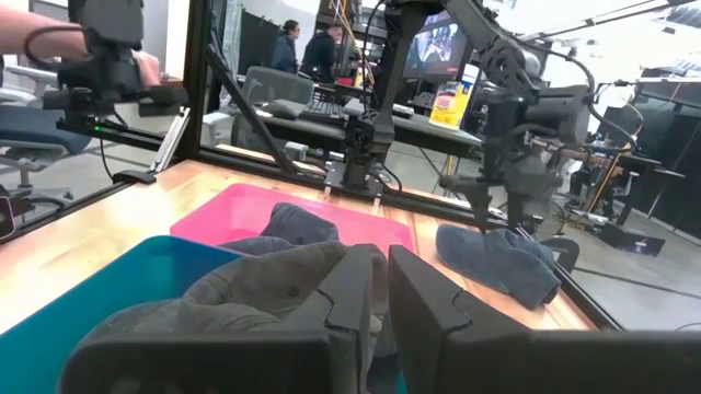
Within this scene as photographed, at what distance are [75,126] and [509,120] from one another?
855mm

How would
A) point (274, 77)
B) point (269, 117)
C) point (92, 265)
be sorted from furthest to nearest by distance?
point (274, 77) > point (269, 117) > point (92, 265)

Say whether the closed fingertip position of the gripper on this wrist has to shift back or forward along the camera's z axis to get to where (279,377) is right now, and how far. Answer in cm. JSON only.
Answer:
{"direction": "back", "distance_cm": 7.4}

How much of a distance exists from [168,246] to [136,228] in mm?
160

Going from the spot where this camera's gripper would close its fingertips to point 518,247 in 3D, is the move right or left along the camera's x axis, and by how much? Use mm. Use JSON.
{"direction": "right", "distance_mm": 257}

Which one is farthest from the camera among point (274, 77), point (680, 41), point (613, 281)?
point (680, 41)

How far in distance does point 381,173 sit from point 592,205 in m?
3.843

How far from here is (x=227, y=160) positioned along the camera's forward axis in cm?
76.3

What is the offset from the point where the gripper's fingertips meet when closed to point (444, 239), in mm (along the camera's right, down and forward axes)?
(141, 47, 464)

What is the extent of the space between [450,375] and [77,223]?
51.4 centimetres

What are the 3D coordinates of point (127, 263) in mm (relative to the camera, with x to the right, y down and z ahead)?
(-182, 53, 288)

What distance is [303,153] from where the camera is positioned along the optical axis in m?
0.995

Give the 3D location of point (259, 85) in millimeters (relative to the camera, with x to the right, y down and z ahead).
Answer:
(-561, -692, 2172)

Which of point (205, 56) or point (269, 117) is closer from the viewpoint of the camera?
point (205, 56)

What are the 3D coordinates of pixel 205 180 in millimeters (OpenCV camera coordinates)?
(-271, -35, 661)

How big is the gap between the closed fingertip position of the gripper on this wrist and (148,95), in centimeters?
43.7

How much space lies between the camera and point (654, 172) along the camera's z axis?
3844 mm

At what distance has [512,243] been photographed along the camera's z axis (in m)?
0.566

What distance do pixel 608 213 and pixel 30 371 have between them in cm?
455.1

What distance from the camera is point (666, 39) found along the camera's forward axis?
12.489 feet

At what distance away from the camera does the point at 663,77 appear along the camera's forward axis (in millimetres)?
3873

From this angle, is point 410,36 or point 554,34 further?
point 554,34

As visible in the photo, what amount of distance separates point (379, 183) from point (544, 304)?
0.389 meters

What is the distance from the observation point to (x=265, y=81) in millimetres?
2155

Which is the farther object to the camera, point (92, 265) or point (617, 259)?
point (617, 259)

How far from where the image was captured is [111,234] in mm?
430

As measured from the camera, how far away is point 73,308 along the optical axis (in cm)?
23.6
